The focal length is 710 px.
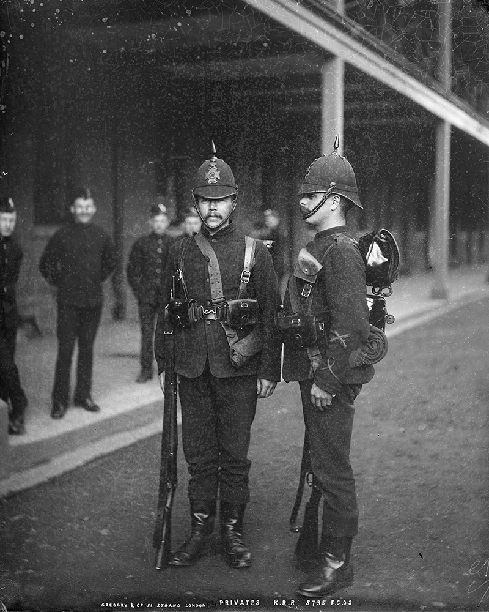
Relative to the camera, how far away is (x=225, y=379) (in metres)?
3.30

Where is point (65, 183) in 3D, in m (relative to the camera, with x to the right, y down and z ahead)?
(-0.86, -0.59, 3.42)

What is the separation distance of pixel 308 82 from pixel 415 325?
1256 mm

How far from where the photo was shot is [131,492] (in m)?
3.47

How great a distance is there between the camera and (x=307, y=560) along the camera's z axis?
134 inches

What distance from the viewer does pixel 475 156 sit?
3.41 m

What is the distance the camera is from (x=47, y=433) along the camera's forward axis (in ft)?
11.5

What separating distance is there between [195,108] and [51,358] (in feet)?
4.63

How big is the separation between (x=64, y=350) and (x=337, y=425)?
4.53 feet

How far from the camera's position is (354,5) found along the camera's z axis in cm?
333

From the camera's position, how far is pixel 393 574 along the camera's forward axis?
3445mm

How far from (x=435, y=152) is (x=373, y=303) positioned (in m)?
0.80

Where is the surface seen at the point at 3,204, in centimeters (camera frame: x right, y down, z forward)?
(-118, -49, 346)

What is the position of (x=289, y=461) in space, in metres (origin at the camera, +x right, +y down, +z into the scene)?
(0.22, 0.75, 3.41)

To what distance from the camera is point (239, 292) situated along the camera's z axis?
3268 millimetres

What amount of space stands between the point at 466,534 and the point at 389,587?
18.1 inches

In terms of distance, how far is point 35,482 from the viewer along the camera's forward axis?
3.52m

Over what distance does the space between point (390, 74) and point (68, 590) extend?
2.97 metres
